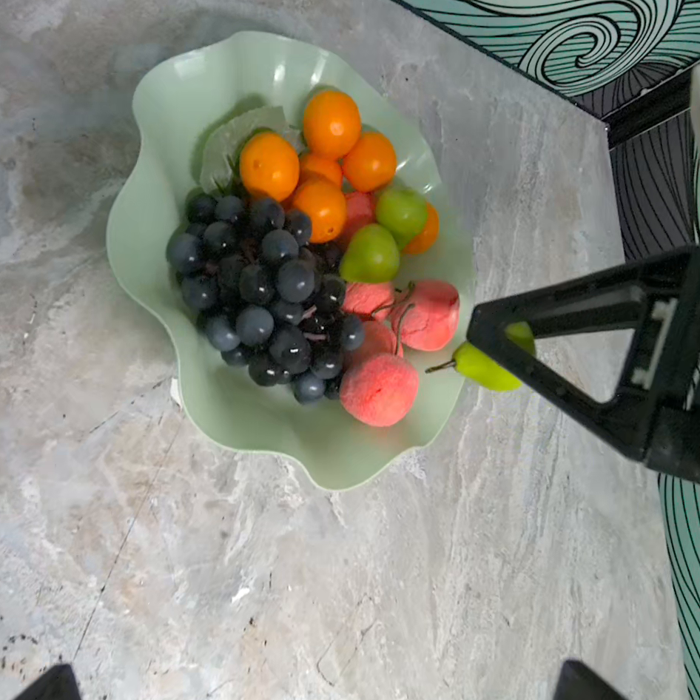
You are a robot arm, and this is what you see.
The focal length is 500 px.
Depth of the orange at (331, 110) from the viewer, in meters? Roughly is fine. About 0.27 meters.
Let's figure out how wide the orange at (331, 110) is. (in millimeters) About 33 millimeters.
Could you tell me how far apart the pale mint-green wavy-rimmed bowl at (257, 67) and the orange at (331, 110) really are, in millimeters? About 44 millimeters.
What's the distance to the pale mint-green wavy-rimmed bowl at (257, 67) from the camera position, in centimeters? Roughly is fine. About 26 centimeters.
